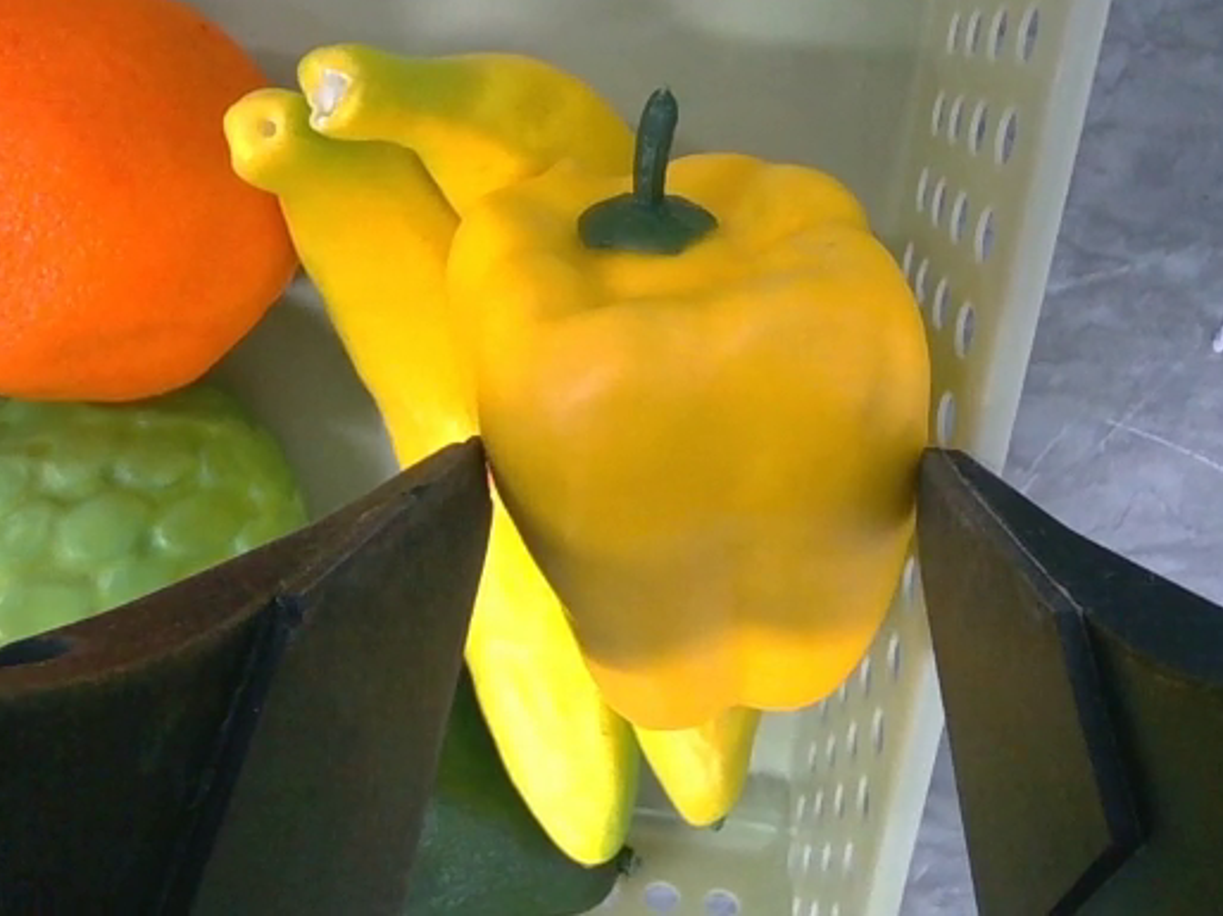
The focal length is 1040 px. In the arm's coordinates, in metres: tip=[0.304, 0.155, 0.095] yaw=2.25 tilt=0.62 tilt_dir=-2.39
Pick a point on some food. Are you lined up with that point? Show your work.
Food: at (53, 243)
Spot straight below the gripper: (702, 469)
Error right in the image ≈ -0.105 m
Error up in the image ≈ 0.029 m
Image right, in the arm's axes = (cos(yaw), sin(yaw)) = (cos(2.25), sin(2.25)) = (-0.628, 0.778)
Image up, in the arm's axes = (-sin(yaw), cos(yaw)) = (-0.778, -0.628)
Move = error right × image right + error up × image up = -0.105 × (-0.628, 0.778) + 0.029 × (-0.778, -0.628) = (0.043, -0.100) m
New position = tip + move = (0.304, 0.155) + (0.043, -0.100) = (0.347, 0.055) m
Length of the move = √(0.043² + (-0.100)²) = 0.109 m
Lined up (within 0.02 m)? 0.109 ≥ 0.02, so no
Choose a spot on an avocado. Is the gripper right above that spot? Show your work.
Avocado: at (496, 869)
Spot straight below the gripper: (702, 469)
Error right in the image ≈ -0.048 m
Error up in the image ≈ -0.105 m
Image right, in the arm's axes = (cos(yaw), sin(yaw)) = (cos(2.25), sin(2.25)) = (-0.628, 0.778)
Image up, in the arm's axes = (-sin(yaw), cos(yaw)) = (-0.778, -0.628)
Move = error right × image right + error up × image up = -0.048 × (-0.628, 0.778) + (-0.105) × (-0.778, -0.628) = (0.112, 0.029) m
New position = tip + move = (0.304, 0.155) + (0.112, 0.029) = (0.416, 0.184) m
Length of the move = √(0.112² + 0.029²) = 0.116 m
Lined up (within 0.02 m)? 0.116 ≥ 0.02, so no
